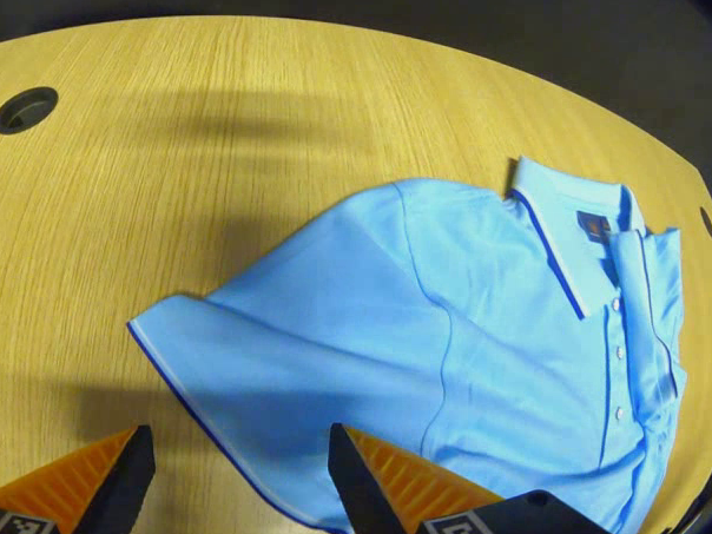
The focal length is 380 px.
(1) For this image, determine the depth of the light blue polo shirt seen at [501, 340].
Solution: 7.9 in
(2) Of the wooden table seen at [53, 292] and pixel [113, 528], which one is farther from the camera?
Solution: The wooden table seen at [53, 292]
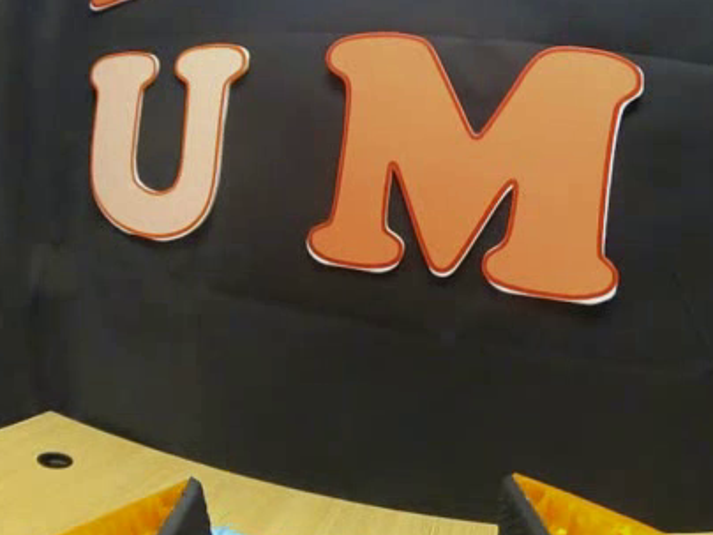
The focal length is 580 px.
(3) For this image, determine the depth of pixel [62, 286].
Solution: 30.3 in
(4) Of pixel [712, 20] and pixel [25, 180], which one is farther from the camera?
Solution: Pixel [25, 180]
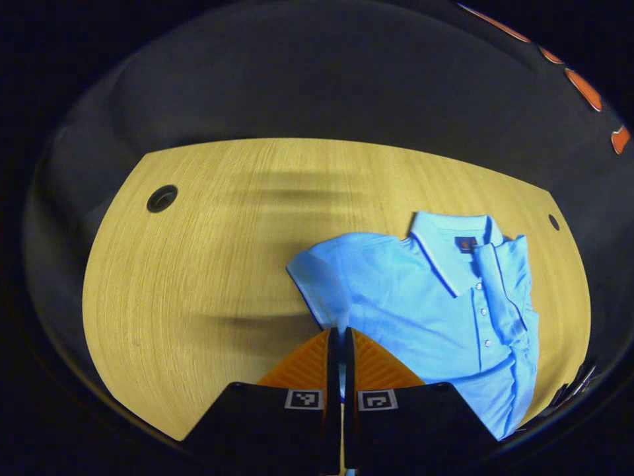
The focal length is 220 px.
(5) For this image, determine the depth of the collar seen at [447, 248].
Solution: 9.0 in
(6) Of pixel [273, 279] and pixel [386, 134], which one is farther from the camera?
Solution: Pixel [386, 134]
